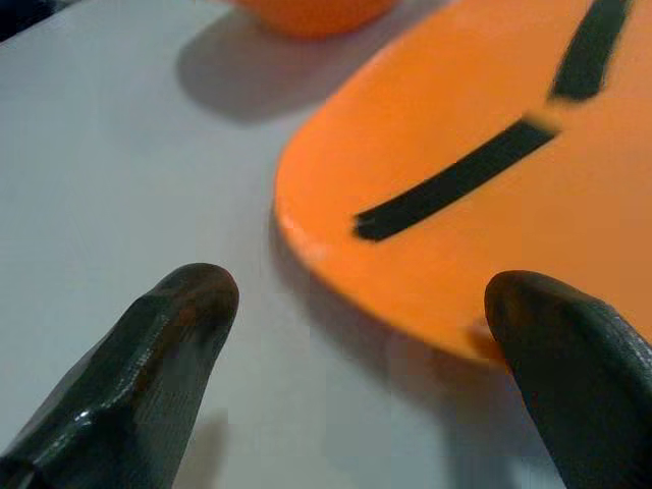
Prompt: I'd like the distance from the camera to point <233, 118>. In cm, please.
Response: Approx. 23 centimetres

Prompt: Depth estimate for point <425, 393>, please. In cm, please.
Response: Approx. 11 centimetres

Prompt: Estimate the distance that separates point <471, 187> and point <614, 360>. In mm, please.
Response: Approx. 98 millimetres

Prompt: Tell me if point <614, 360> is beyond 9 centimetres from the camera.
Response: No

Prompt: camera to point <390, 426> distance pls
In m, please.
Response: Approx. 0.11 metres

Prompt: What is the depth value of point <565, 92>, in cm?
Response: Approx. 17 centimetres

